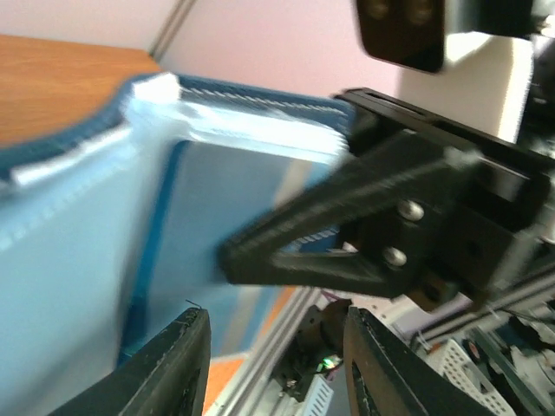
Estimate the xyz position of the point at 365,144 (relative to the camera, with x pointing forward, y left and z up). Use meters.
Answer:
(0.134, -0.036, 0.024)

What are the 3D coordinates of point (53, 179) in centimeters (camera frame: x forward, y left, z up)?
(6.2, 4.1, 0.5)

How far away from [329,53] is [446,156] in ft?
2.31

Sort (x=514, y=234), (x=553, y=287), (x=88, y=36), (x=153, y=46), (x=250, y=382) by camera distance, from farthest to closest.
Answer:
(x=153, y=46) → (x=88, y=36) → (x=553, y=287) → (x=250, y=382) → (x=514, y=234)

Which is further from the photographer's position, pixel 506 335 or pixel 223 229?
pixel 506 335

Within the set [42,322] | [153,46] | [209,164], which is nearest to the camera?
[42,322]

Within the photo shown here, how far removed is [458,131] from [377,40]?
1.82 inches

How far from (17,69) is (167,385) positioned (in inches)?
27.56

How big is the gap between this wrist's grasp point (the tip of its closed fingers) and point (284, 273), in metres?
0.02

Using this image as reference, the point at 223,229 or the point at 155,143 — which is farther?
the point at 223,229

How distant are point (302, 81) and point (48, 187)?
30.40 inches

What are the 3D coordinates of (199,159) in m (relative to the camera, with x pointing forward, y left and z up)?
(0.088, 0.019, 0.012)

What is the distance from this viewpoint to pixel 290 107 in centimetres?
10.2

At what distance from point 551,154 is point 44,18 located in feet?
2.64

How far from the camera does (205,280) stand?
0.357 ft

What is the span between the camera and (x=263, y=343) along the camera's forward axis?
56.9cm

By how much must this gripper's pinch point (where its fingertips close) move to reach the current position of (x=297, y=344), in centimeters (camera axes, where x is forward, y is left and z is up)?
(50.0, -3.8, -21.1)

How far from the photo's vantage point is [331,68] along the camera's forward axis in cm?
74.0

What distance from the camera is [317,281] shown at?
0.403 ft

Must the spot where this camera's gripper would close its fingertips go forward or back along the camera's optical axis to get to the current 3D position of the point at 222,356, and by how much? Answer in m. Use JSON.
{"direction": "forward", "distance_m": 0.035}

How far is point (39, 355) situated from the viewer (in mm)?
72

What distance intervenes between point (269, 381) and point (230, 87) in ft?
1.76

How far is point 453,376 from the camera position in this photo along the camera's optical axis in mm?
830

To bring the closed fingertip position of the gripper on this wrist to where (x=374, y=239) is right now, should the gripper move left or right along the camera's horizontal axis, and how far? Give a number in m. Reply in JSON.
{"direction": "right", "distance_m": 0.038}

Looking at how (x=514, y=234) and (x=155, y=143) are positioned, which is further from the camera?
(x=514, y=234)

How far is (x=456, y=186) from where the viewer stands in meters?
0.11

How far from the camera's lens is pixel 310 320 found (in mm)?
639
